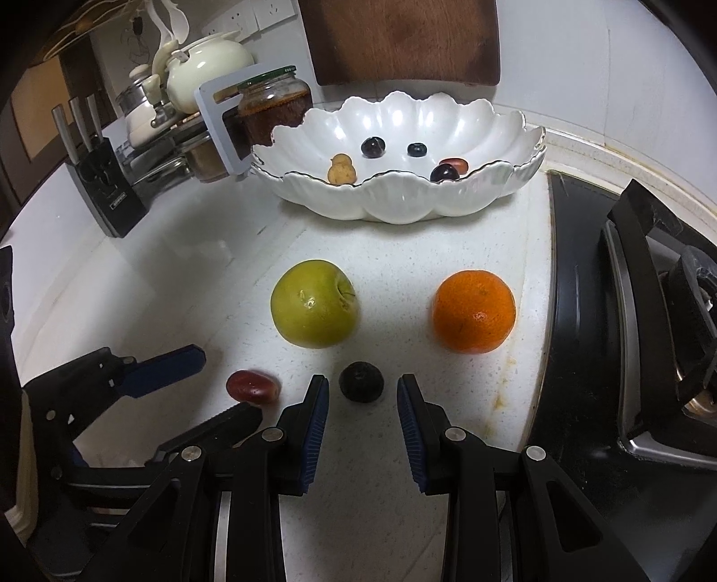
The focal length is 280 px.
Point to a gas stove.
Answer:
[628, 336]

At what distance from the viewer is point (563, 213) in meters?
0.195

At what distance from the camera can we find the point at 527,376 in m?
0.127

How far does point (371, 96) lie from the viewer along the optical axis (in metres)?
0.335

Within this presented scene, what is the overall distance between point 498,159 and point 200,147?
0.426 meters

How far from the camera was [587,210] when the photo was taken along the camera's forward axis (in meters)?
0.193

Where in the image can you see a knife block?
[105,188]

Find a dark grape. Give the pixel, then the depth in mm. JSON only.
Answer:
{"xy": [360, 382], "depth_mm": 132}

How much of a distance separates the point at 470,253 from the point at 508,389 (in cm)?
10.3

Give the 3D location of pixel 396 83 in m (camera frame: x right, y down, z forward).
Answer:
(0.050, -0.325, 0.299)

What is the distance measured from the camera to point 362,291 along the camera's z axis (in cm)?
18.3

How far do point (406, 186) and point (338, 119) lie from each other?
248 millimetres

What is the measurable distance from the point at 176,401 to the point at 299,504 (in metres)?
0.114

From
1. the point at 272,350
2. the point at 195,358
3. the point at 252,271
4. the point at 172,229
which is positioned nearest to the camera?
the point at 195,358

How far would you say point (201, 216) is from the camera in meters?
0.315

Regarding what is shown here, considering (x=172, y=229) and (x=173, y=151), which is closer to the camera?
(x=172, y=229)

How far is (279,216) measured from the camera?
0.865 ft

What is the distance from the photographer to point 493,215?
0.686 feet

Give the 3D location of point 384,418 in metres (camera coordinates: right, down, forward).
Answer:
(0.011, 0.056, 0.130)

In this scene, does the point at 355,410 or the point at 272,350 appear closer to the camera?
the point at 355,410
